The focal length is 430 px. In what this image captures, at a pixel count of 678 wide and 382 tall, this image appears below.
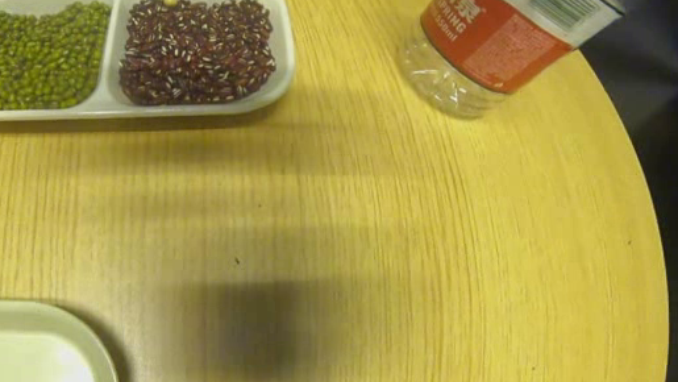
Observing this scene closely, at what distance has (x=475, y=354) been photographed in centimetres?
17.2

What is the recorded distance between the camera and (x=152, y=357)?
0.402 feet

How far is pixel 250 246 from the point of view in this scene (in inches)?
5.98

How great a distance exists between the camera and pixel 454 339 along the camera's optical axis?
170 mm

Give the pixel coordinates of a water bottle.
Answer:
(510, 0)

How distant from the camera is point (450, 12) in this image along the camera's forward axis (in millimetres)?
170

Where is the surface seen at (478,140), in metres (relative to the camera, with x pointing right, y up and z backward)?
(0.078, 0.033, -0.221)

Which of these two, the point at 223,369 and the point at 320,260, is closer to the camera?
the point at 223,369

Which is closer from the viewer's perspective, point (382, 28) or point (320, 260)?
point (320, 260)

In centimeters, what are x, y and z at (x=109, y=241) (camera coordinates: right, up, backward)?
(-8.1, -1.9, -13.4)

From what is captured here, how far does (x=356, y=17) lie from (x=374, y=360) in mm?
200

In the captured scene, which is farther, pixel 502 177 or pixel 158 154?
pixel 502 177

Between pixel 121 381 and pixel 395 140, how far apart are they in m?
0.16

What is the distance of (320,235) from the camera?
16.4 centimetres

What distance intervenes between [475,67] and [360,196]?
9.0cm

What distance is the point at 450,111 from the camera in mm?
215

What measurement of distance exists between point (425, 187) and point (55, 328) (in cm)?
16.5

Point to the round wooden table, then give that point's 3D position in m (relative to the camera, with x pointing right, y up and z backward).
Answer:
(373, 324), at (0.016, -0.056, -0.158)

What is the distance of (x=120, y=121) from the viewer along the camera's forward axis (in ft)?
0.51
